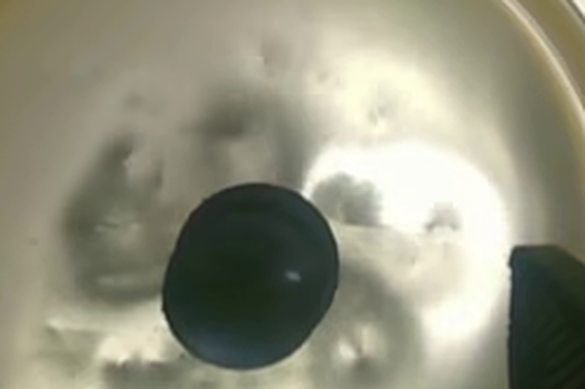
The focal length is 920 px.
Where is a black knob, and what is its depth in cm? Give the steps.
Position in the image: (253, 274)
Edge pixels: (222, 365), (282, 186)
Size in the image = √((282 − 222)² + (365 − 186)²) = 189 px
Actual size ≈ 3.0 cm
Depth = focal length × actual size ÷ size in the image = 920 × 3.0 ÷ 189 = 14.6 cm
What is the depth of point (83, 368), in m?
0.152
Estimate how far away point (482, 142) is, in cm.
16.2
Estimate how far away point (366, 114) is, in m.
0.160
